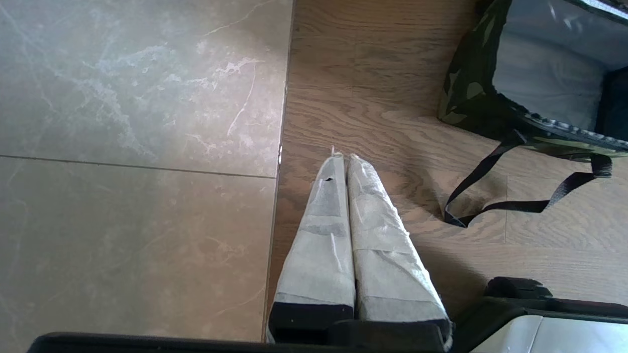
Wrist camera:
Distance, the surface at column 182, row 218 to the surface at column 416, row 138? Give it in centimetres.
~46.7 cm
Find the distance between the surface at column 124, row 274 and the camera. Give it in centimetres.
~59.0 cm
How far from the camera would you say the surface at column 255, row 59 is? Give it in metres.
~0.641 m
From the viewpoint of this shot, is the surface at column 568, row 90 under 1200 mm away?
yes
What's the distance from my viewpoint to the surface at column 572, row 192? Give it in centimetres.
~60.6 cm
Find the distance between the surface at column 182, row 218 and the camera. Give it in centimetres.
~59.9 cm
